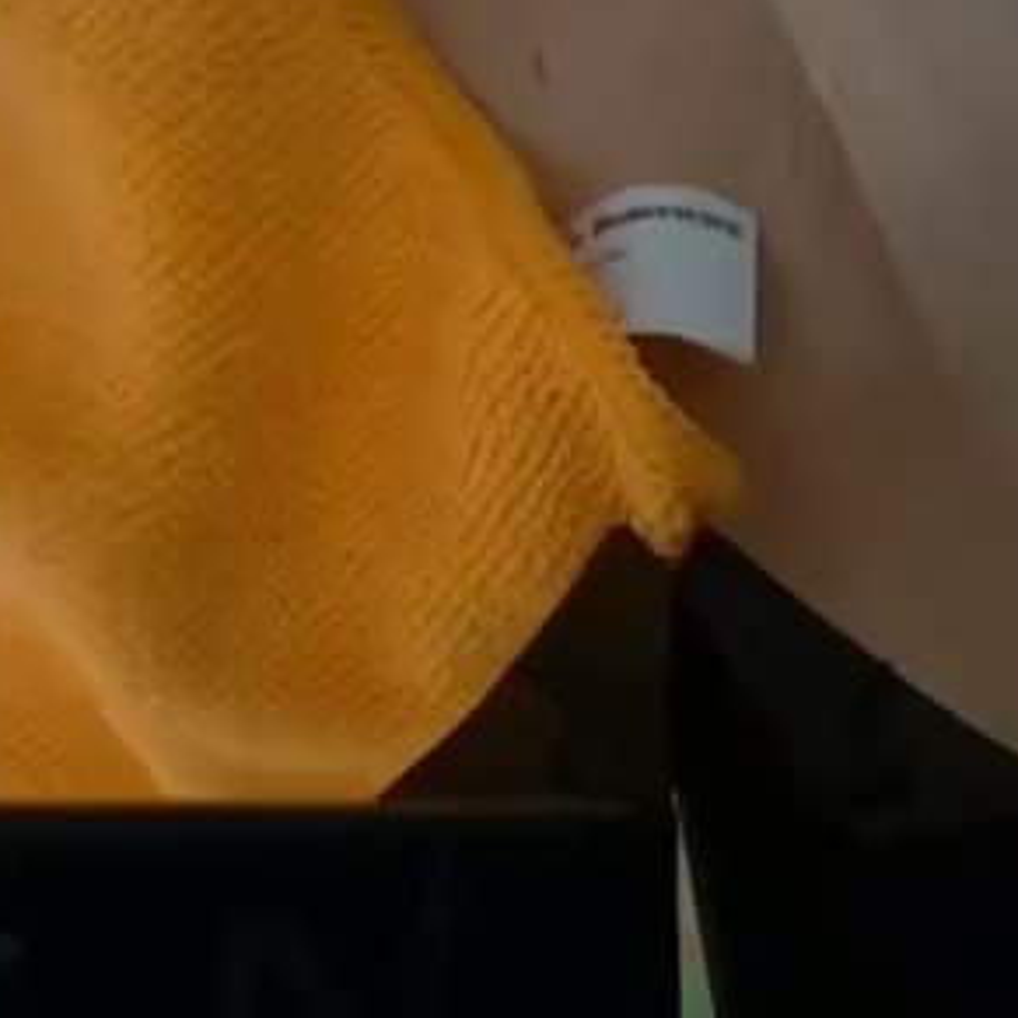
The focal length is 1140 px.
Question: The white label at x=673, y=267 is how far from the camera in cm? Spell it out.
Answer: Eleven centimetres

